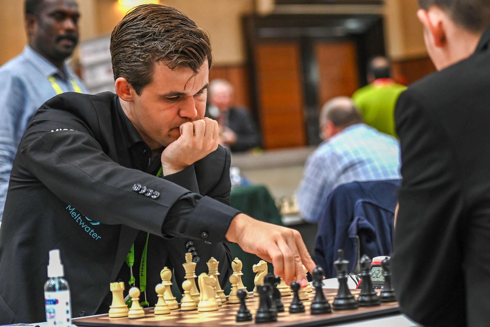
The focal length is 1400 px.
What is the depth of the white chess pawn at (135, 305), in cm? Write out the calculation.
Edges: (133, 287), (137, 318)
True span ≈ 4.1 cm
Span in the image = sqrt((137 - 133)^2 + (318 - 287)^2) = 31 px
Distance from the camera = focal length * true span / span in the image = 1400 * 4.1 / 31 = 185.2 cm
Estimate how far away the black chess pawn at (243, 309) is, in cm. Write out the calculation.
Edges: (244, 289), (244, 321)
True span ≈ 4.0 cm
Span in the image = 321 - 289 = 32 px
Distance from the camera = focal length * true span / span in the image = 1400 * 4.0 / 32 = 175.0 cm
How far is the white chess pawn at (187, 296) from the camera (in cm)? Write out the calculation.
Edges: (188, 280), (188, 310)
True span ≈ 4.0 cm
Span in the image = 310 - 280 = 30 px
Distance from the camera = focal length * true span / span in the image = 1400 * 4.0 / 30 = 186.7 cm
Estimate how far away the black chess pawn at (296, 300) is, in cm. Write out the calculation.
Edges: (296, 281), (296, 312)
True span ≈ 4.0 cm
Span in the image = 312 - 281 = 31 px
Distance from the camera = focal length * true span / span in the image = 1400 * 4.0 / 31 = 180.6 cm
